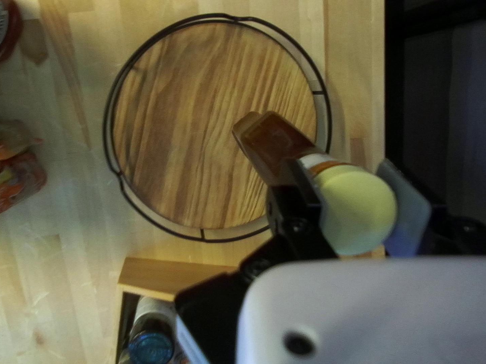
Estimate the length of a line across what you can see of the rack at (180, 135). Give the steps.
True size ≈ 27.0 cm
Edge pixels: (138, 212), (289, 36)
Size in pixels = sqrt((289 - 138)^2 + (212 - 36)^2) = 232 px
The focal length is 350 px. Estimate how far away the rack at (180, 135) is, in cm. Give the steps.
Depth = focal length * true size / size in pixels = 350 * 27.0 / 232 = 40.7 cm
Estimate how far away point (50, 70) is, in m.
0.390
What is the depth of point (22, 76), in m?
0.388
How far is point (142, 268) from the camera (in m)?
0.421
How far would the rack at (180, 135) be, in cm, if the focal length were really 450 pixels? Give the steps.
Depth = focal length * true size / size in pixels = 450 * 27.0 / 232 = 52.4 cm
